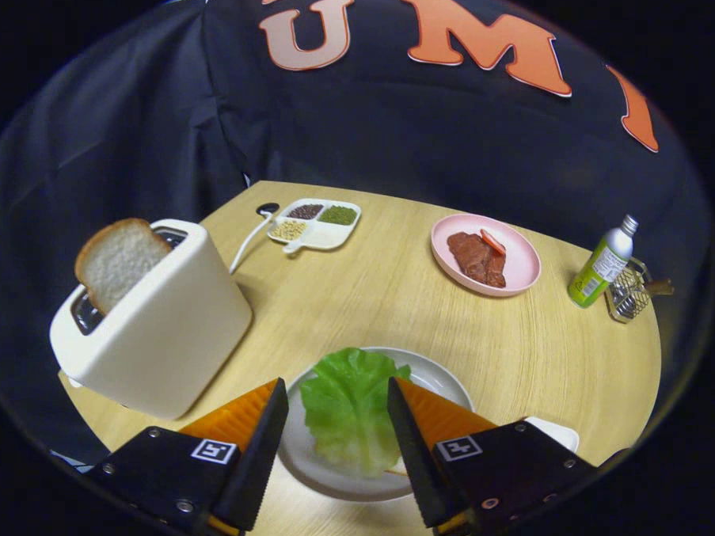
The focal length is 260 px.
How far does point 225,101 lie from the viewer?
63.6 centimetres

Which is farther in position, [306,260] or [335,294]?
[306,260]

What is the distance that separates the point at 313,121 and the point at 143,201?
0.619m

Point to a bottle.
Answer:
(603, 266)

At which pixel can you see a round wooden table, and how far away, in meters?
(378,299), 0.354 meters

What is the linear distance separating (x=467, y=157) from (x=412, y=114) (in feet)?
0.561

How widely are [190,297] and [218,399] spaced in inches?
6.01

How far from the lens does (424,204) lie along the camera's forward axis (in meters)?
0.564

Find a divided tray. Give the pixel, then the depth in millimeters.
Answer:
(319, 221), 479 millimeters

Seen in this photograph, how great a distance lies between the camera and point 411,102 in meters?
0.477

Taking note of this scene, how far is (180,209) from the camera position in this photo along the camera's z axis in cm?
72.8

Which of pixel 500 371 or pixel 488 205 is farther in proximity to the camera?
pixel 488 205

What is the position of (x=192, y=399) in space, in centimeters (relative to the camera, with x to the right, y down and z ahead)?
(-18.3, 16.9, 21.2)

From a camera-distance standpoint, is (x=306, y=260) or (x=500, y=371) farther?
(x=306, y=260)

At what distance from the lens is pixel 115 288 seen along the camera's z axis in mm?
142

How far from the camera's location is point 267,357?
11.26 inches

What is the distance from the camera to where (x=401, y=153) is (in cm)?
59.6

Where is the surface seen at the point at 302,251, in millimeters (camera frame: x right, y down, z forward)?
(-93, -33, 435)

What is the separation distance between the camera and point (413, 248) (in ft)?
1.434

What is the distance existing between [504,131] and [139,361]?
0.724 meters

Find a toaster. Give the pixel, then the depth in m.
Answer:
(156, 331), 0.164 m
